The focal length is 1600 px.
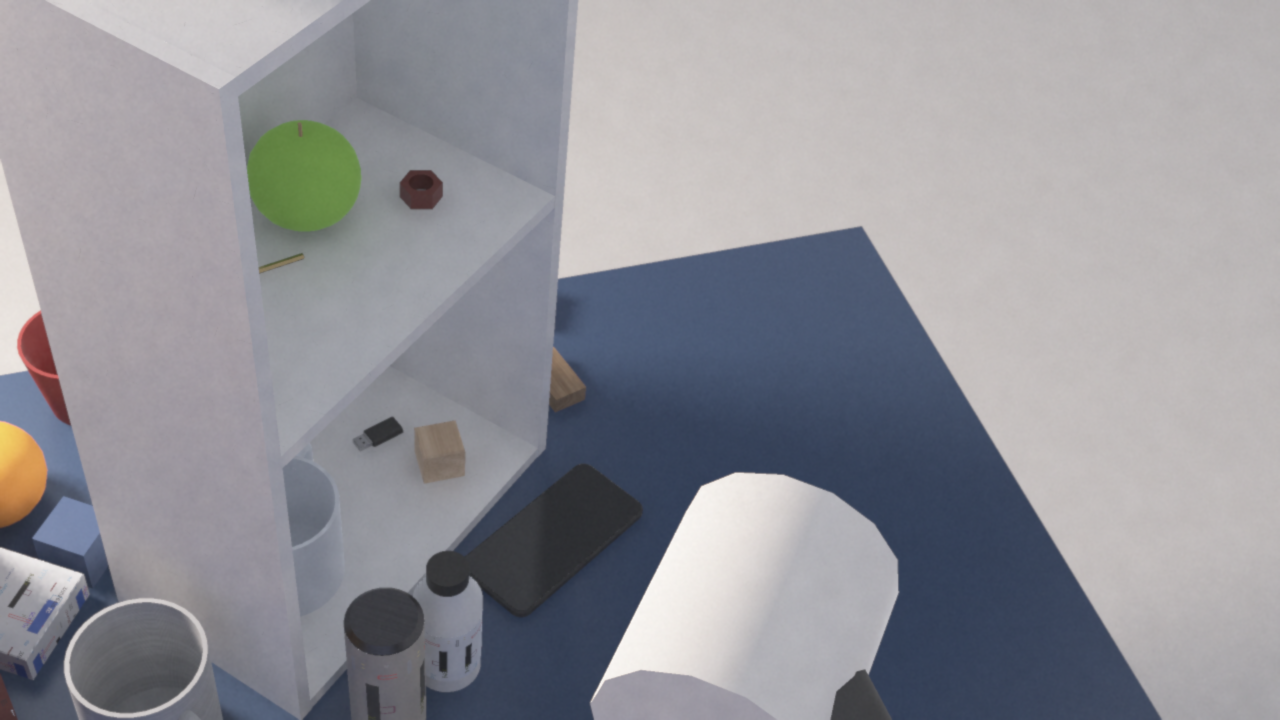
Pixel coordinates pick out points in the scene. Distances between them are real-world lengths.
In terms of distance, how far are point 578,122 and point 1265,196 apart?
115.4 cm

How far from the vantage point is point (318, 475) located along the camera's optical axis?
1193mm

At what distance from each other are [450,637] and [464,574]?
0.054 metres

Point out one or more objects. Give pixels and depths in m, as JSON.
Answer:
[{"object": "phone", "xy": [552, 539], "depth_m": 1.270}, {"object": "USB stick", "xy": [378, 434], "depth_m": 1.311}]

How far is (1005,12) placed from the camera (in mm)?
2973

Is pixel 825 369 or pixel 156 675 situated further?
pixel 825 369

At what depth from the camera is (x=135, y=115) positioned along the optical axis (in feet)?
2.573

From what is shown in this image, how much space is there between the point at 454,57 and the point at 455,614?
15.11 inches

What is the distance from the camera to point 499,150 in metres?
1.124

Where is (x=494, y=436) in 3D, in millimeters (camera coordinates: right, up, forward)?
(-121, -64, 1332)

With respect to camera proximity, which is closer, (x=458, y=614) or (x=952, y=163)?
(x=458, y=614)

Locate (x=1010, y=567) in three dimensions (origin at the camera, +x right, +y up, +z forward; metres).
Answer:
(0.301, -0.169, 1.302)

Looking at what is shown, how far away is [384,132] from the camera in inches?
45.32

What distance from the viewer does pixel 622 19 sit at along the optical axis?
285.1cm

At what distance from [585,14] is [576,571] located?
1.777 meters

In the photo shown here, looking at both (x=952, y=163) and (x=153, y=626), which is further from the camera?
(x=952, y=163)

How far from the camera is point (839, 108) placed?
2.735 meters

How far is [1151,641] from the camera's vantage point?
2052 mm
